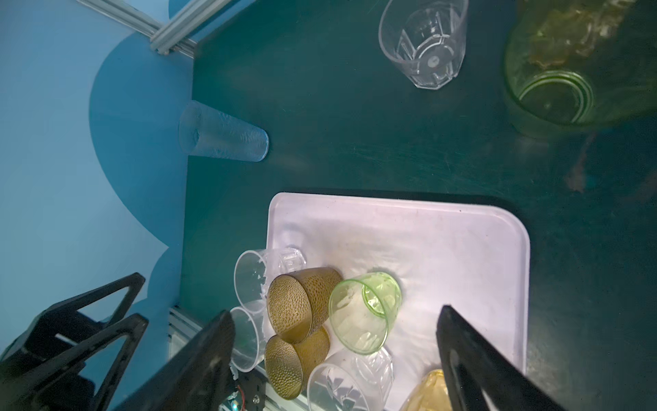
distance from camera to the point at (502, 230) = 9.7 in
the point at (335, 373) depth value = 10.4 in
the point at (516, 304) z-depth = 9.3 in
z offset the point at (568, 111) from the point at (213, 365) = 5.6 in
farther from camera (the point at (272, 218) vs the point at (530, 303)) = The point at (272, 218)
